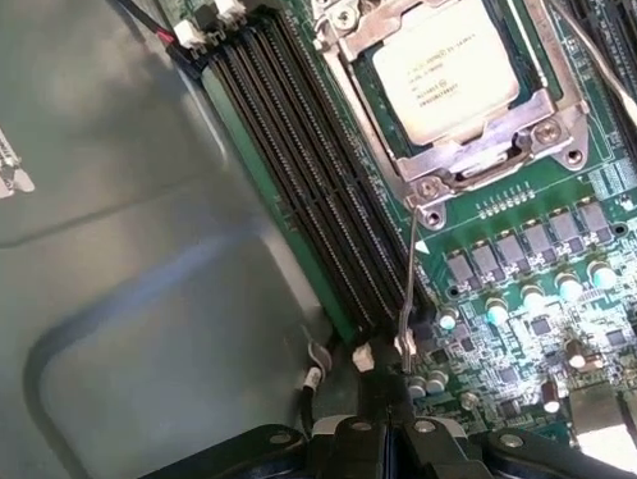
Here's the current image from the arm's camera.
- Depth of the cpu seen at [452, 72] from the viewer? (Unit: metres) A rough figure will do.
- roughly 0.18 metres
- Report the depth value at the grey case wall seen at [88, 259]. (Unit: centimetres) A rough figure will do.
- roughly 14 centimetres
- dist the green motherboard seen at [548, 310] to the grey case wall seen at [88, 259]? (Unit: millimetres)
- roughly 168 millimetres
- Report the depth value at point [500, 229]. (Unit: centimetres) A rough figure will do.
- roughly 20 centimetres
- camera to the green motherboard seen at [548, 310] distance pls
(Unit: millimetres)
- roughly 199 millimetres
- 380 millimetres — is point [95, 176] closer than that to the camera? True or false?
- true
